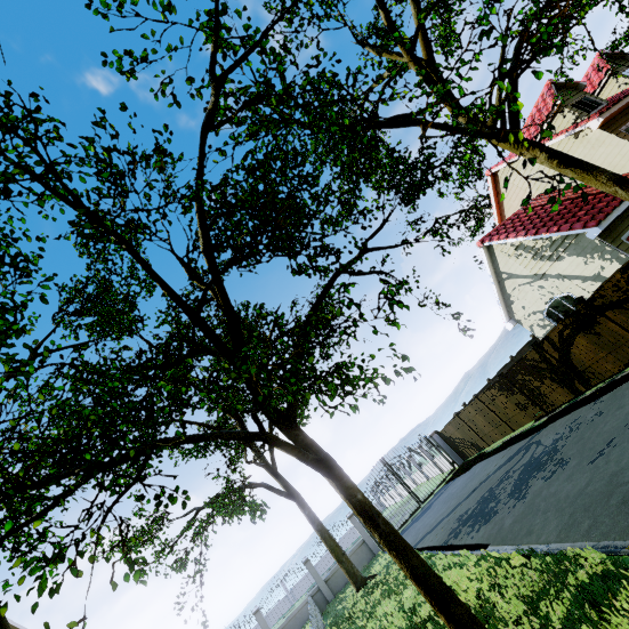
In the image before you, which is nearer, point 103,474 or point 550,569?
point 550,569

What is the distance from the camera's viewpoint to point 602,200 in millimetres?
14522

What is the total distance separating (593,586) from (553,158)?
11.0 metres

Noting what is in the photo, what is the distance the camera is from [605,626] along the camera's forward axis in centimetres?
412

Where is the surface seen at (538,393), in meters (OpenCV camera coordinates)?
(9.14, 3.19, 15.35)

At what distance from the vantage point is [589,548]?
5372 millimetres

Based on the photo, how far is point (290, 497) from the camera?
18251 millimetres

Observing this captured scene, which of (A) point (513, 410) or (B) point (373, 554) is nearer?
(A) point (513, 410)

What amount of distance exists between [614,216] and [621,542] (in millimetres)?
12275

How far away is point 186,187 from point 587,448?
1136cm

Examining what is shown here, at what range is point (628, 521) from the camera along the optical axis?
18.4 feet

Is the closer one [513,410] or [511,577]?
[511,577]

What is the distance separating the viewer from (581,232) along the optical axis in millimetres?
13470

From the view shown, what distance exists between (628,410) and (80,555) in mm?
11057

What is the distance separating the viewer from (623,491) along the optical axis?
6.31 m

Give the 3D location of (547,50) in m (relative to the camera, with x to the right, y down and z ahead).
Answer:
(4.22, -4.81, 6.60)

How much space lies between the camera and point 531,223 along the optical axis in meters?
16.0

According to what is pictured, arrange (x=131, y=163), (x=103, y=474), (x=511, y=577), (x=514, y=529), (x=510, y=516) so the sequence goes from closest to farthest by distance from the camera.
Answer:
(x=131, y=163) → (x=511, y=577) → (x=103, y=474) → (x=514, y=529) → (x=510, y=516)

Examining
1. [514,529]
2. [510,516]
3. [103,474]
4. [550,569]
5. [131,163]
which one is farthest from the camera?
[510,516]

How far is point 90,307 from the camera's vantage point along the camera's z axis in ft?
34.8

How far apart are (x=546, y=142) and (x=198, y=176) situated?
58.6 ft

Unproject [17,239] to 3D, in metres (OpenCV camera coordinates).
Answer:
(-5.57, -1.42, 6.66)

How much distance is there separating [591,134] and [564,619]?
60.5 ft
